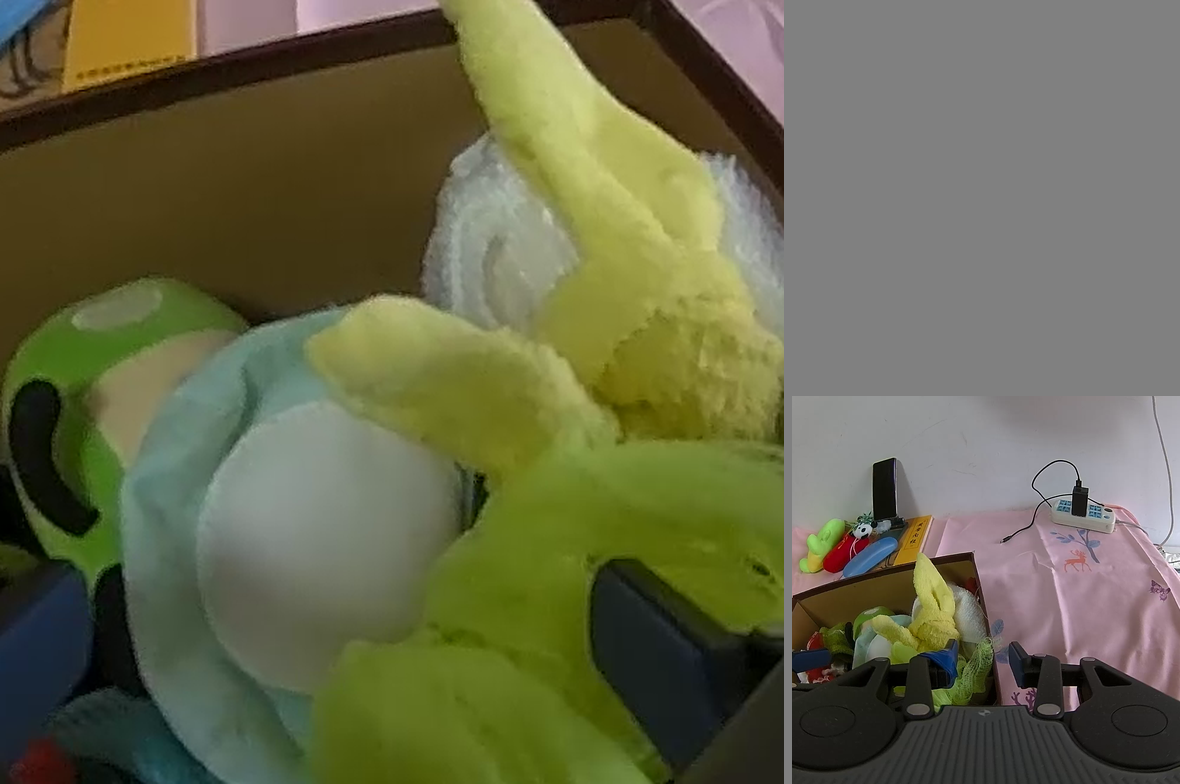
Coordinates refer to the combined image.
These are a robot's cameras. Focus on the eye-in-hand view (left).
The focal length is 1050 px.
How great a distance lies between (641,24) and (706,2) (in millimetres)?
192

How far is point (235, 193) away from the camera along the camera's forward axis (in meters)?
0.281

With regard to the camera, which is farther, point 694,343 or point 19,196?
point 19,196

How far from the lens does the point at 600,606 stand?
0.429 ft

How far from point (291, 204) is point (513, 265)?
0.096 metres

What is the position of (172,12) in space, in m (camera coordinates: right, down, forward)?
(-0.095, -0.164, 0.428)

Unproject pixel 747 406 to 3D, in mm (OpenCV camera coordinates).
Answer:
(66, 3, 186)

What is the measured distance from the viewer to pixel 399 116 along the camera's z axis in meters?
0.277

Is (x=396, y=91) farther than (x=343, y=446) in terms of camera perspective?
Yes

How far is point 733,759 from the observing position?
0.076 metres

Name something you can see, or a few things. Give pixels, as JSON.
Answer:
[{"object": "lime mesh cloth", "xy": [462, 713]}]

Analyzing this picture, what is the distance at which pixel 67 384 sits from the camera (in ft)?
0.796

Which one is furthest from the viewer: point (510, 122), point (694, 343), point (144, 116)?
point (144, 116)

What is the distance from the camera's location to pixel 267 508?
0.686ft

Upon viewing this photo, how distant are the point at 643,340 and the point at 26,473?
13.4 cm

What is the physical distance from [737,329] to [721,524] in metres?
0.057

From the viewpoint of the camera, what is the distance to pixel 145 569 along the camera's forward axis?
0.205 metres

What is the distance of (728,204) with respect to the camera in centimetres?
22.3
